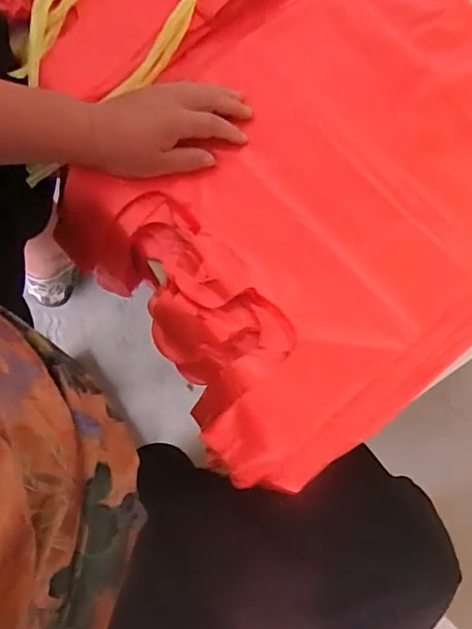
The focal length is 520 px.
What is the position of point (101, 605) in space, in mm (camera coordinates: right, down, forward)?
(-99, 224, 392)

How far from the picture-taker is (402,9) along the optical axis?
1.906 ft

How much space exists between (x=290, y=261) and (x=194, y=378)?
151 millimetres

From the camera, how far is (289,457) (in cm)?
46.5

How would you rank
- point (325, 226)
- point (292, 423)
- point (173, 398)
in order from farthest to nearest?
point (173, 398)
point (325, 226)
point (292, 423)

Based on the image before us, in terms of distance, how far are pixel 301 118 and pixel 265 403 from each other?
1.015 feet

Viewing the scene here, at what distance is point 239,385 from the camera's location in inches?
19.09

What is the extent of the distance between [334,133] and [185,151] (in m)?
0.163

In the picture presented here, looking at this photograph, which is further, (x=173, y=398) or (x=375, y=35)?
(x=173, y=398)

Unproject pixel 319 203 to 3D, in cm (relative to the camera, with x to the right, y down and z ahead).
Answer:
(9.1, -11.2, 53.8)

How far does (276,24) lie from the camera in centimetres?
58.3

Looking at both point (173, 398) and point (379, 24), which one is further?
point (173, 398)

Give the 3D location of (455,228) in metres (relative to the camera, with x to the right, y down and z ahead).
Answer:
(0.231, -0.086, 0.523)

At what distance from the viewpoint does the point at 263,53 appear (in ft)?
1.906

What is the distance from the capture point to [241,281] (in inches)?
19.16

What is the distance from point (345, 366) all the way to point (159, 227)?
22.8 cm

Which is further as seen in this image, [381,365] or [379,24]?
[379,24]

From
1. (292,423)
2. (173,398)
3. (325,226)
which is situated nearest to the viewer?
(292,423)

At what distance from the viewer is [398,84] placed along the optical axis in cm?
56.6

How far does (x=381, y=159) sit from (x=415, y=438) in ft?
1.695

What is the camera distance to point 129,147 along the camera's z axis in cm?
50.2

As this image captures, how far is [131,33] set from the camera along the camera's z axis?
1.971ft

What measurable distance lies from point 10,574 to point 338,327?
335 mm
